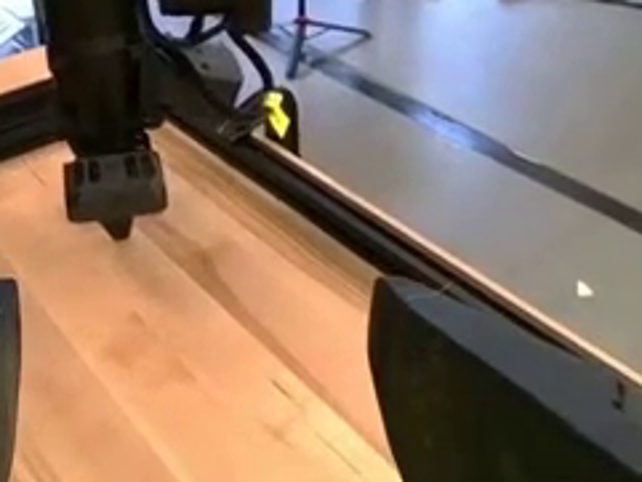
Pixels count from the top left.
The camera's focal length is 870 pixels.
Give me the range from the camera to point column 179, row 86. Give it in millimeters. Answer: 515 mm
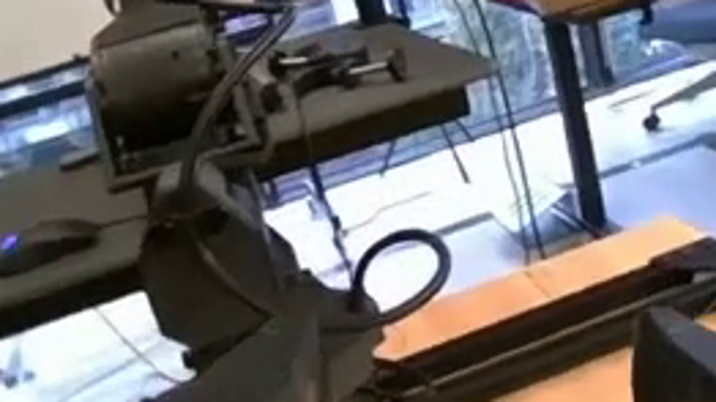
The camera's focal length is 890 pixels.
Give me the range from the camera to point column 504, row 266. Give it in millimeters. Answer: 2752 mm
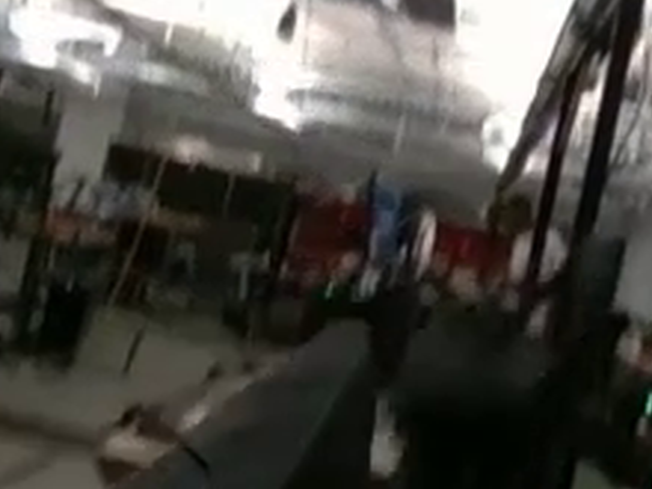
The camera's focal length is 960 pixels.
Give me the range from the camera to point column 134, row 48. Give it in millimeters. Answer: 6015 mm
